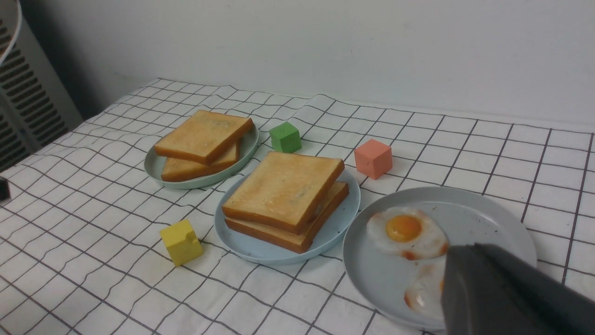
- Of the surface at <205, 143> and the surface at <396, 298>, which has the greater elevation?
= surface at <205, 143>
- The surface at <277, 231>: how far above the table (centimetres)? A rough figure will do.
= 2
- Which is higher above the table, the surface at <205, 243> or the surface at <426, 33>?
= surface at <426, 33>
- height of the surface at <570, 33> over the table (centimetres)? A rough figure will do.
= 12
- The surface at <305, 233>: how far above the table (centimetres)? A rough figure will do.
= 2
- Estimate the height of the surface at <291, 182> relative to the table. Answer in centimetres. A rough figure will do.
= 4
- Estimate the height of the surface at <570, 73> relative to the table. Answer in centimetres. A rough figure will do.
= 7
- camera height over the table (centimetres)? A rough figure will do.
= 36
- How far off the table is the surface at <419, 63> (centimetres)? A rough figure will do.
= 8
